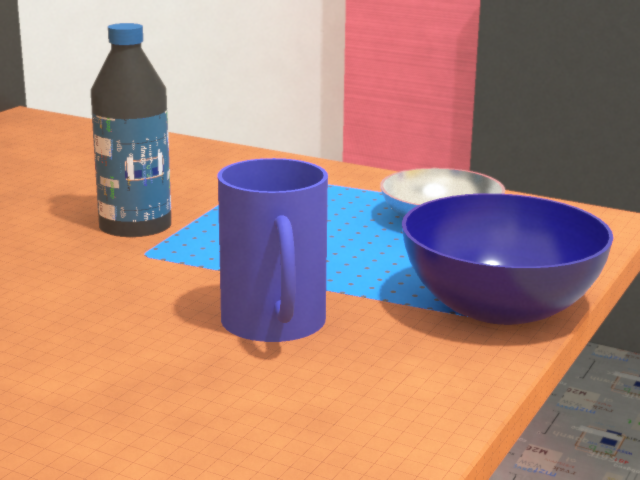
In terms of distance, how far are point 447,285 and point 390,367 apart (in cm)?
7.7

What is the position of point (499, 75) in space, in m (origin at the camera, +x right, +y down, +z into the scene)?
(0.386, -0.354, 2.442)

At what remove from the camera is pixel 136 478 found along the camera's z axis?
2.154ft

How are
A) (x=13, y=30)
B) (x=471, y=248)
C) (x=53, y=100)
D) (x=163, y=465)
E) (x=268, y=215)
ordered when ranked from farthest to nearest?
1. (x=53, y=100)
2. (x=13, y=30)
3. (x=471, y=248)
4. (x=268, y=215)
5. (x=163, y=465)

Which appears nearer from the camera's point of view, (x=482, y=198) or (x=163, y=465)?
(x=163, y=465)

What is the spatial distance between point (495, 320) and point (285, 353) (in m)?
0.16

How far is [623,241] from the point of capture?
101.5 cm

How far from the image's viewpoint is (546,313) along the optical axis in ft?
2.71

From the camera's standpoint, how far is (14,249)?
3.217 ft

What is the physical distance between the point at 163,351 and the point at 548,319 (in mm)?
291

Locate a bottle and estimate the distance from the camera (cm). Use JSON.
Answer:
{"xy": [130, 139], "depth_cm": 97.7}

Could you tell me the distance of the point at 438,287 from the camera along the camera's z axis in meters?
0.83

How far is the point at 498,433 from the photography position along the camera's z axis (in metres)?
0.71

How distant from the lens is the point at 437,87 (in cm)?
280.7

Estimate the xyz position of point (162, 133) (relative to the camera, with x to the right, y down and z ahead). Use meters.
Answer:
(-0.138, -0.093, 0.995)

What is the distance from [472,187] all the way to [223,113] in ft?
7.46

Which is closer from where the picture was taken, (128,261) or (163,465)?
(163,465)

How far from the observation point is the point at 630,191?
7.824ft
